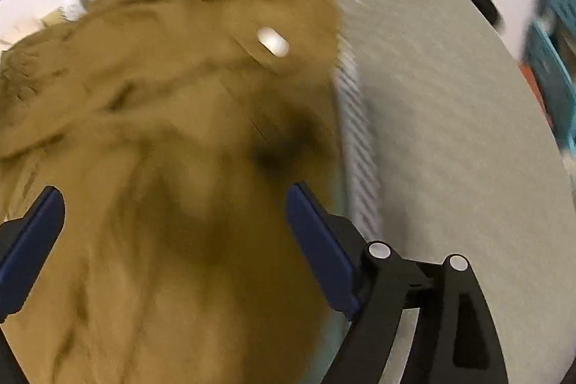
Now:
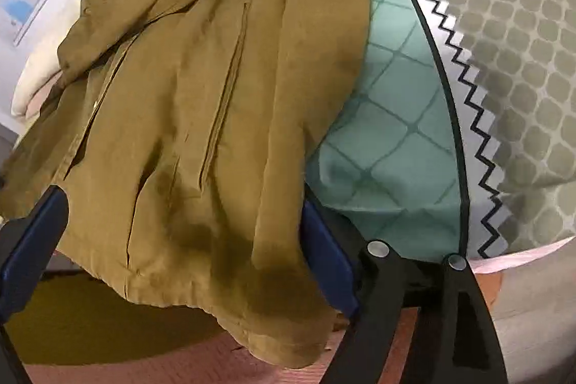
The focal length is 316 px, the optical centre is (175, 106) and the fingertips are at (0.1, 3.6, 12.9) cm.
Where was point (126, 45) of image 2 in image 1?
[38, 155]
